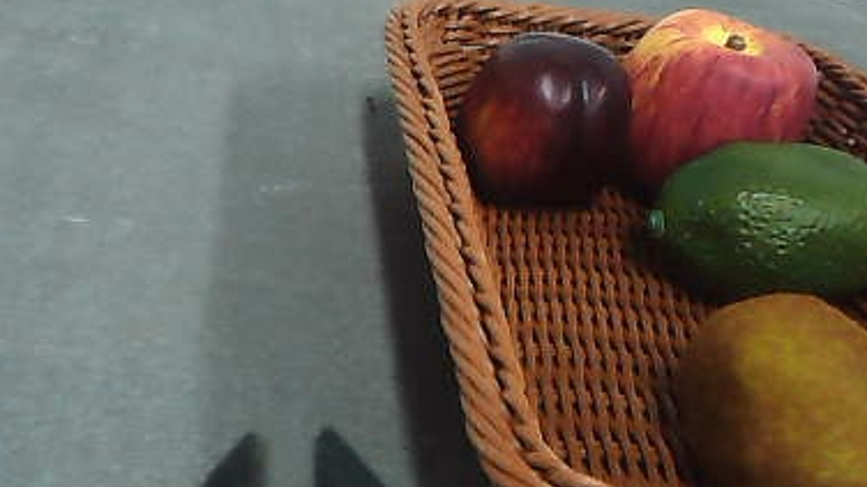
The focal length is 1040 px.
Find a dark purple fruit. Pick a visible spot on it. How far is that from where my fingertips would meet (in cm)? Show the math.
Where the fingertips would meet: pixel (300, 463), depth ≈ 12.3 cm
Dark purple fruit: pixel (545, 114), depth ≈ 36.6 cm
Forward = object depth - fingertip depth = 36.6 - 12.3 = 24.3 cm
Right of the fingertips ≈ 8.8 cm
Down from the fingertips ≈ -6.4 cm
Distance = √(forward² + right² + down²) = √(24.3² + 8.8² + (-6.4)²) = 26.6 cm
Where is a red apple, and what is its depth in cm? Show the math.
Position in the image: (720, 86)
Edges: (631, 112), (804, 53)
Apparent size = √((804 - 631)² + (112 - 53)²) = 183 px
Physical size ≈ 6.5 cm
Distance from the camera = focal length · physical size / apparent size = 1040 · 6.5 / 183 = 36.9 cm
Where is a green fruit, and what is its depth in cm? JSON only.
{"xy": [771, 218], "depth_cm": 33.5}
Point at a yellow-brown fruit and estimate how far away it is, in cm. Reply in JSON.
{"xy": [812, 414], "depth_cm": 25.2}
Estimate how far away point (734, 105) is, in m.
0.371
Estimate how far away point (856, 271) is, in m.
0.340
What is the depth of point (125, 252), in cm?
35.6
